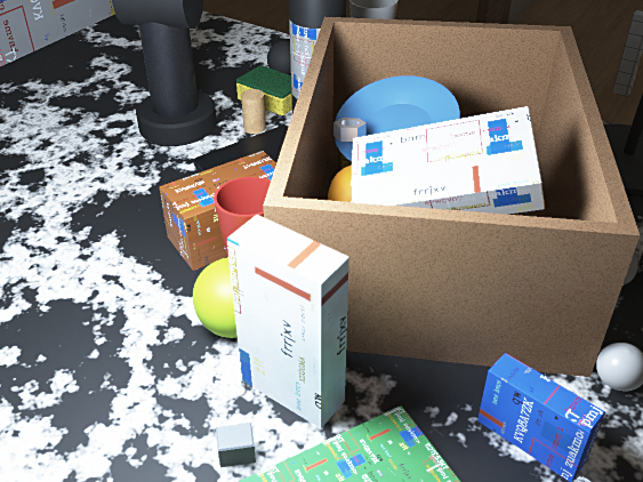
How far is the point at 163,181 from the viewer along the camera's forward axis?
0.929m

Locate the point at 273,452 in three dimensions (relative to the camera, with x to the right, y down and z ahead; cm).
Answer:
(-4.1, 18.0, 62.1)

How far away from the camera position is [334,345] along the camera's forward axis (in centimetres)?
59.3

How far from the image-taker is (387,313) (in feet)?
2.196

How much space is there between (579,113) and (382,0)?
0.494 m

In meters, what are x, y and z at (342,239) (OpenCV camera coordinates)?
(0.017, -0.002, 0.620)

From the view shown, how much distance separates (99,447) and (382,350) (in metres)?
0.272

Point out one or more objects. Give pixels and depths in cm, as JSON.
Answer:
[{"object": "box", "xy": [452, 166], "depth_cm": 67.9}, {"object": "block", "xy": [235, 444], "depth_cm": 59.7}, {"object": "cylinder", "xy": [254, 111], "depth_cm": 99.4}]

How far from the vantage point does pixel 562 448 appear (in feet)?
1.933

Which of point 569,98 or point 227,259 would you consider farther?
point 569,98

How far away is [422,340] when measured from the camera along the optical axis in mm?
686

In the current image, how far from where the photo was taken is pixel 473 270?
622mm

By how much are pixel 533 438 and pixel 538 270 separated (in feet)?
0.450

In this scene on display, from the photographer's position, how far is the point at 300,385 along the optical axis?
62.1 centimetres

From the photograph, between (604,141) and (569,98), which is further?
(569,98)

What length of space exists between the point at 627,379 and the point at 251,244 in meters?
0.353

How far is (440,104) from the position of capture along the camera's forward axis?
2.742ft
